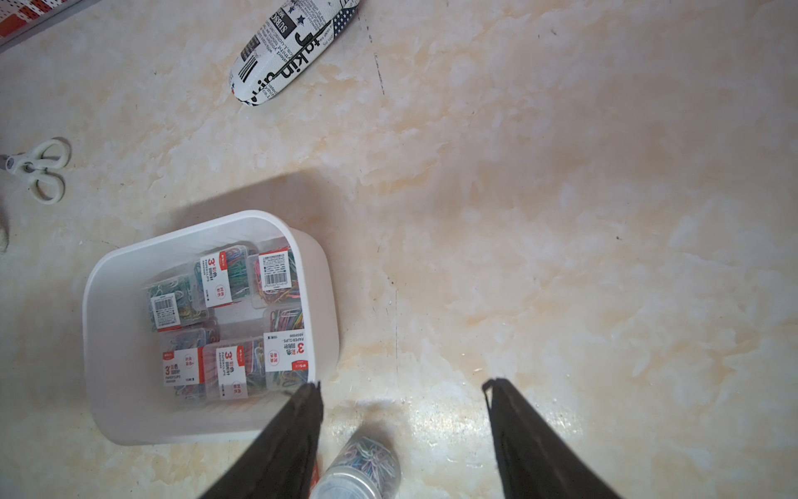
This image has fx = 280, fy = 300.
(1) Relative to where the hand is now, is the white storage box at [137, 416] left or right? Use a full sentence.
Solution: Relative to the gripper, the white storage box at [137, 416] is on the left.
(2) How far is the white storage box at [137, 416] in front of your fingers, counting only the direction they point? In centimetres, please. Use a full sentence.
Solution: Along where the gripper points, the separation between its tips and the white storage box at [137, 416] is 11.3 centimetres.
